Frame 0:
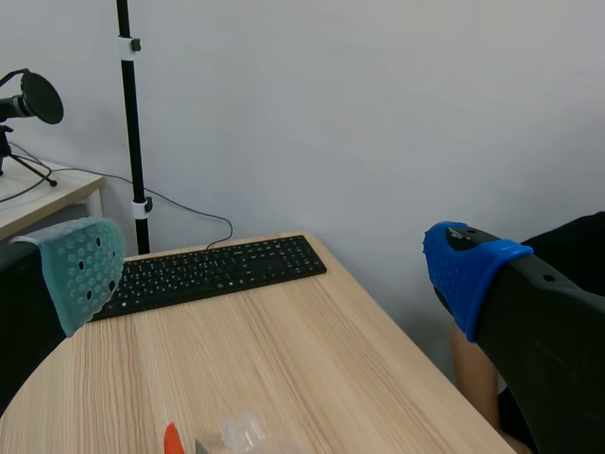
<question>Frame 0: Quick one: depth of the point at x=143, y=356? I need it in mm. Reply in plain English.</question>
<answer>The point at x=143, y=356 sits about 507 millimetres away.</answer>
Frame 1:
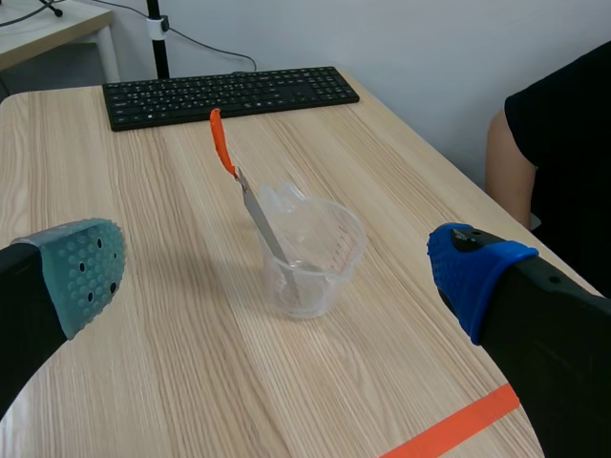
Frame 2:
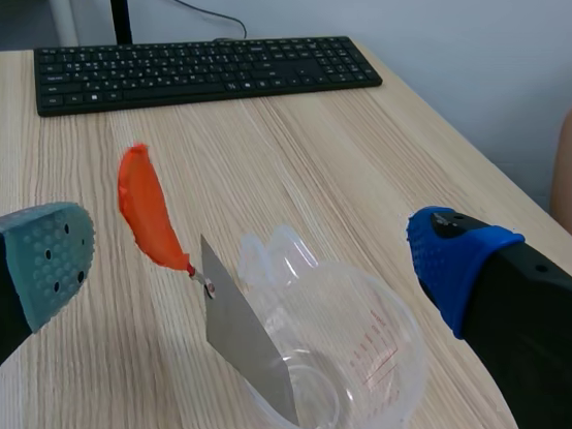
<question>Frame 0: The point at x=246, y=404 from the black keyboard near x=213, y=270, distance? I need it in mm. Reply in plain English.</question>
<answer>Looks like 256 millimetres.</answer>
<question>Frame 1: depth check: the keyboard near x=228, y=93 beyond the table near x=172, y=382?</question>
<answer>yes</answer>
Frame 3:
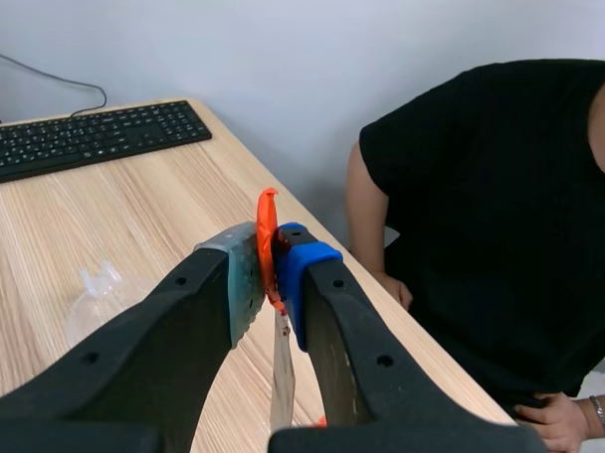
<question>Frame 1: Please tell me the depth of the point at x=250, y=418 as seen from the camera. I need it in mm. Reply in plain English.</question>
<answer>Roughly 297 millimetres from the viewpoint.</answer>
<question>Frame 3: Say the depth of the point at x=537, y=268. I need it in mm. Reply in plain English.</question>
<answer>Maybe 528 millimetres.</answer>
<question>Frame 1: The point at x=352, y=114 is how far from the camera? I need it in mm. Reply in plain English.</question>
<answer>Roughly 647 millimetres from the viewpoint.</answer>
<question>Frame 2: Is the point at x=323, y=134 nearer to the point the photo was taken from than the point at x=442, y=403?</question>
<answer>no</answer>
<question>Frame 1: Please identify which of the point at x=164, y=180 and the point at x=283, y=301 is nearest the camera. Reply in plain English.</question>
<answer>I'd say the point at x=283, y=301.</answer>
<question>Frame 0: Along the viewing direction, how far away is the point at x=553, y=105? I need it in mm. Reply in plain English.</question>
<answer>632 millimetres from the camera.</answer>
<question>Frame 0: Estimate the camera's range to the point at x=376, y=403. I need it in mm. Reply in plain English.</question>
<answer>498 millimetres.</answer>
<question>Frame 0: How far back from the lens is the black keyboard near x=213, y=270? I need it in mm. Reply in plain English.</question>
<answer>Roughly 659 millimetres.</answer>
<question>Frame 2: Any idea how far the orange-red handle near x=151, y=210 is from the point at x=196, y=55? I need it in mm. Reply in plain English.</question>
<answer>Just about 453 millimetres.</answer>
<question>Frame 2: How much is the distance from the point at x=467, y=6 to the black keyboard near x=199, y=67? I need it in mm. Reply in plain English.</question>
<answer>About 390 millimetres, straight-line.</answer>
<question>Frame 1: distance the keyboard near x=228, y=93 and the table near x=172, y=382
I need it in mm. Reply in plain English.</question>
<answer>My estimate is 466 millimetres.</answer>
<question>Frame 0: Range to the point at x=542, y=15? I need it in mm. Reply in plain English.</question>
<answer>Looks like 583 millimetres.</answer>
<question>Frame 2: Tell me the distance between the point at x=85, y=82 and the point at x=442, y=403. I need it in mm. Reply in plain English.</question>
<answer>Best guess: 454 millimetres.</answer>
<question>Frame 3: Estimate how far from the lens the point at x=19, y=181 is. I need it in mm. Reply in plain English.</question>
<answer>Looks like 555 millimetres.</answer>
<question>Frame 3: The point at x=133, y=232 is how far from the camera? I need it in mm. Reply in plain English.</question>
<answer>Around 534 millimetres.</answer>
